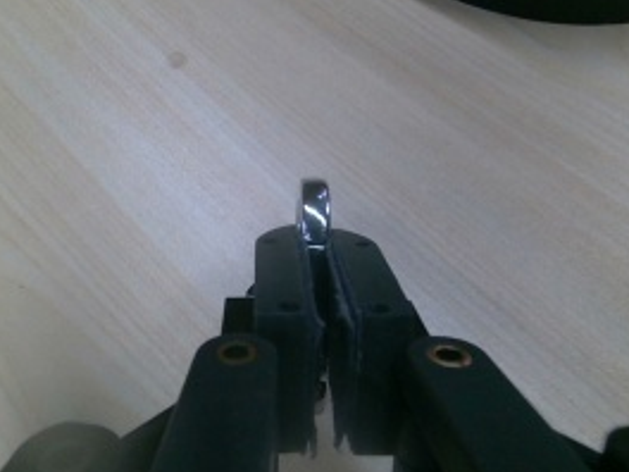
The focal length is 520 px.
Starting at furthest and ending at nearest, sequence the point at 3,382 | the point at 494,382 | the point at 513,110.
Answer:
1. the point at 513,110
2. the point at 3,382
3. the point at 494,382

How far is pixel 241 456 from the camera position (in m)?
0.052

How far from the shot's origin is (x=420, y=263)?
0.439ft

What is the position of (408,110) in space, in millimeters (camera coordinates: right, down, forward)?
(26, -36, 151)

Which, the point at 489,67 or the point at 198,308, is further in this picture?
the point at 489,67

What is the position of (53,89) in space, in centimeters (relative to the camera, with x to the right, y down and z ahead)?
(-8.0, -4.5, 15.1)

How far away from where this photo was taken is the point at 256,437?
2.16 inches

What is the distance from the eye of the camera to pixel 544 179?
0.470 ft

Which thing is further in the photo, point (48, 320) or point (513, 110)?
point (513, 110)

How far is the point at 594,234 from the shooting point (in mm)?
138

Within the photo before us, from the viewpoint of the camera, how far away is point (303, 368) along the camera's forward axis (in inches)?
3.02

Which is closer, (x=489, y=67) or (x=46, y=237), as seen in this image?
(x=46, y=237)

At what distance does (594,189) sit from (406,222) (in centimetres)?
5.0

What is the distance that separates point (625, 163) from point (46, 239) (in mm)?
156

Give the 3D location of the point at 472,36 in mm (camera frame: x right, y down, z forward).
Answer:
(47, -60, 161)

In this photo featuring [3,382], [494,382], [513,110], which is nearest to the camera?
[494,382]

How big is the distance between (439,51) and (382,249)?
0.066 m

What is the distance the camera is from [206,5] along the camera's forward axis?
16.5cm

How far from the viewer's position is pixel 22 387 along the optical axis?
11.9 cm

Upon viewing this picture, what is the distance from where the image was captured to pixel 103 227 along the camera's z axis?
135 millimetres

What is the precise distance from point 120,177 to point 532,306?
112 millimetres

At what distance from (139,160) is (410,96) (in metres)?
0.080

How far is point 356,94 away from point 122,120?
6.9cm
